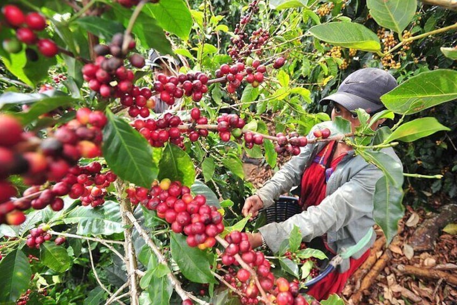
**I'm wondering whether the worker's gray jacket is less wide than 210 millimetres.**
No

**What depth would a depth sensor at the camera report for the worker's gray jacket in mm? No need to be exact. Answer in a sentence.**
I'd say 990 millimetres.

